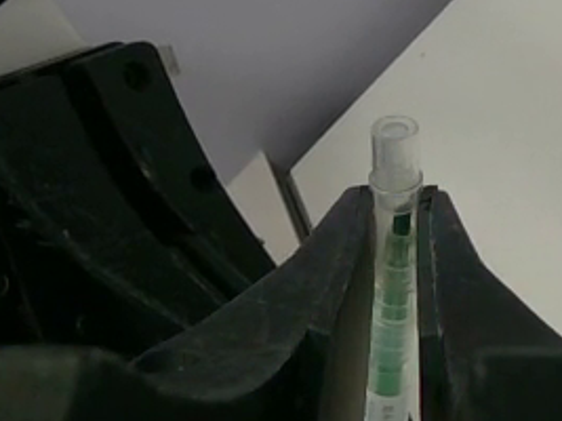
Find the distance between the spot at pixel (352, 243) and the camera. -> 114 mm
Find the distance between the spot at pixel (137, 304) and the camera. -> 198 mm
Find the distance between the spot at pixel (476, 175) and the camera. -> 557 mm
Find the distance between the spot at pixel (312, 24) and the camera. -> 730 mm
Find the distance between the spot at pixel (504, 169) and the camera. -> 538 mm
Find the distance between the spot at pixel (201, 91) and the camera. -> 745 mm
